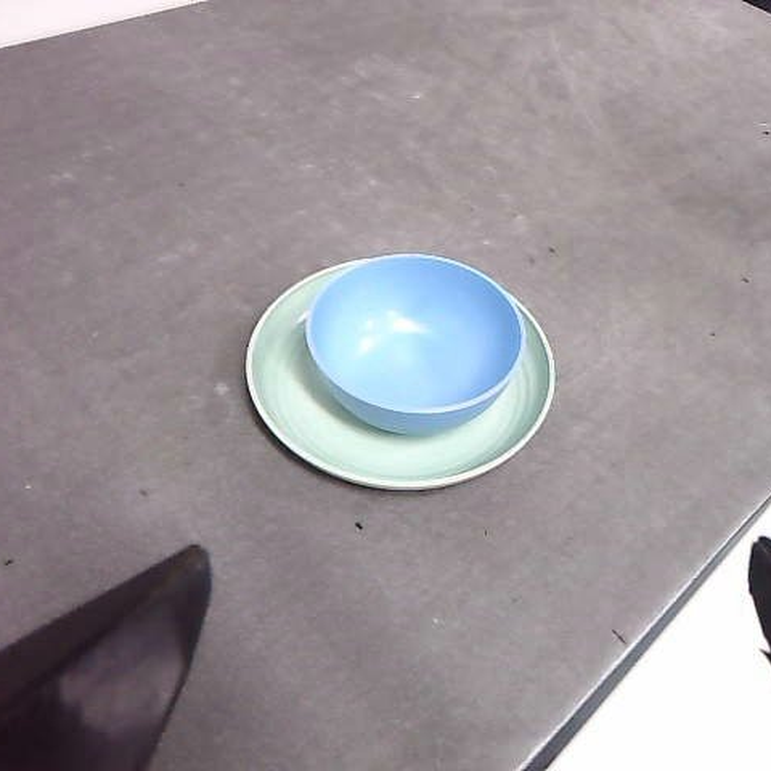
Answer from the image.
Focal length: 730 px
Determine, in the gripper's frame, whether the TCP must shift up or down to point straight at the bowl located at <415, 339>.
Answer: Down.
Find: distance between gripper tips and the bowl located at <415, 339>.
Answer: Roughly 15.6 inches.
